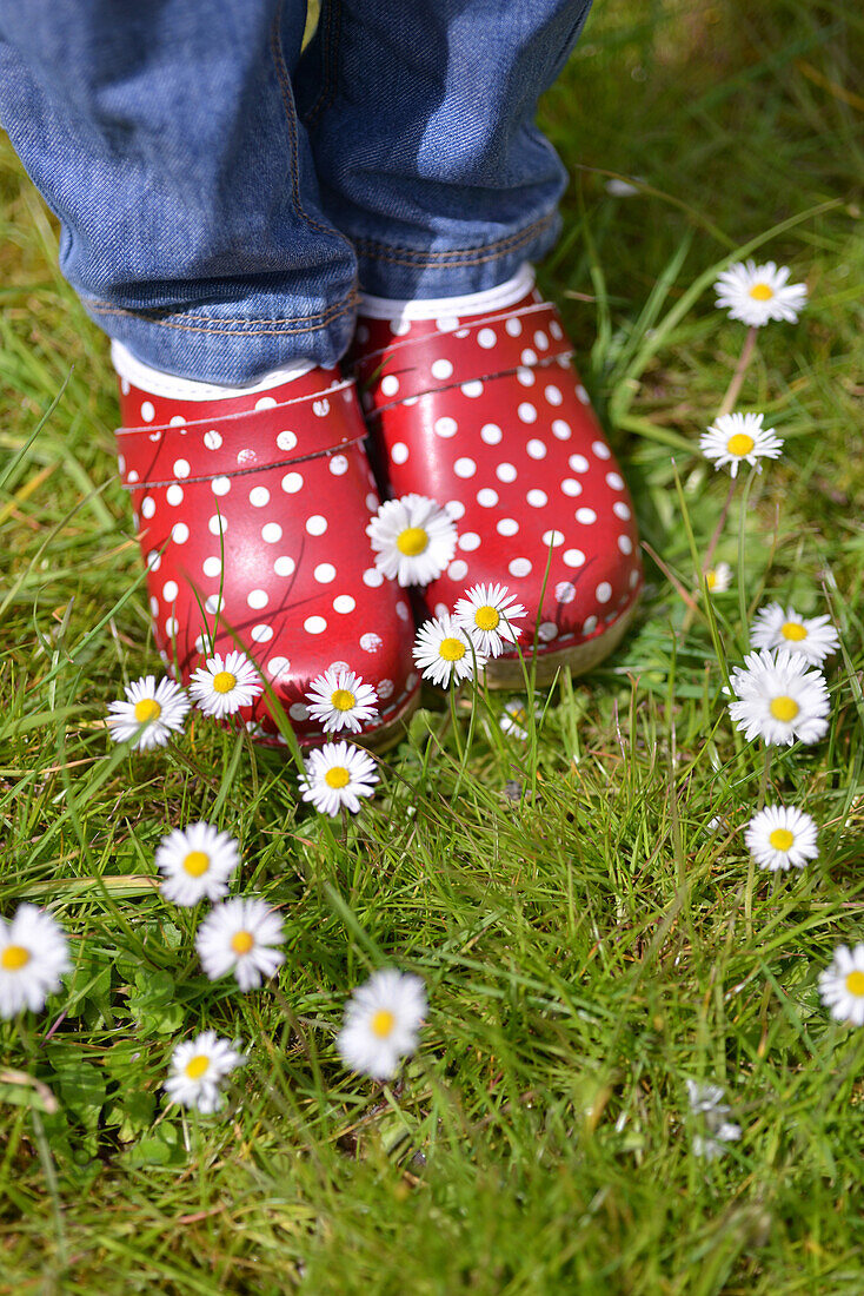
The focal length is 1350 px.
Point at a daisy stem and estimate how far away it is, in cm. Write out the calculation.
Location: (738, 374)
Edges: (719, 417), (755, 325)
Size in pixels = sqrt((755 - 719)^2 + (417 - 325)^2) = 99 px
Actual size: about 2.9 cm
Depth = focal length * actual size / size in pixels = 1350 * 2.9 / 99 = 39.5 cm
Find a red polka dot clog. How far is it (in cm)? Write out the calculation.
Location: (510, 474)
Edges: (427, 322), (603, 656)
Size in pixels = sqrt((603 - 427)^2 + (656 - 322)^2) = 378 px
Actual size: about 10.0 cm
Depth = focal length * actual size / size in pixels = 1350 * 10.0 / 378 = 35.7 cm
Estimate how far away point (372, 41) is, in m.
0.32
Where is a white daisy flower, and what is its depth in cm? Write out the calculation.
Location: (383, 1023)
Edges: (360, 1071), (404, 972)
Size in pixels = sqrt((404 - 360)^2 + (1071 - 972)^2) = 108 px
Actual size: about 2.1 cm
Depth = focal length * actual size / size in pixels = 1350 * 2.1 / 108 = 26.2 cm
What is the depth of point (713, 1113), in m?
0.28
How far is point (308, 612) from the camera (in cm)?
33.7
